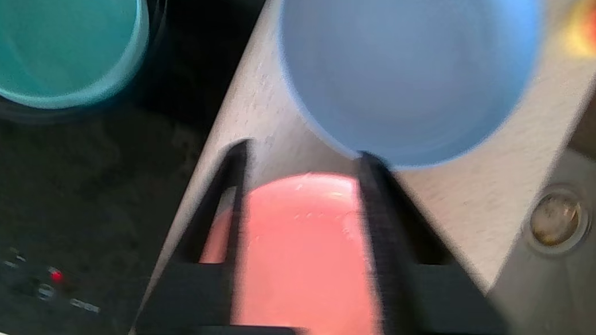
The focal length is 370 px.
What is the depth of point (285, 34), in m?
0.27
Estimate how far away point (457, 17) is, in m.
0.29
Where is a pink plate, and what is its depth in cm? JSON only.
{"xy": [301, 256], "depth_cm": 30.9}
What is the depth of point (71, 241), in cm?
28.1
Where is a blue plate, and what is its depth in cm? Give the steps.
Pixel: (410, 56)
Edges: (281, 64), (535, 64)
Apparent size = 535 - 281 = 254 px
Real size ≈ 19.7 cm
Depth = focal length · real size / apparent size = 370 · 19.7 / 254 = 28.7 cm
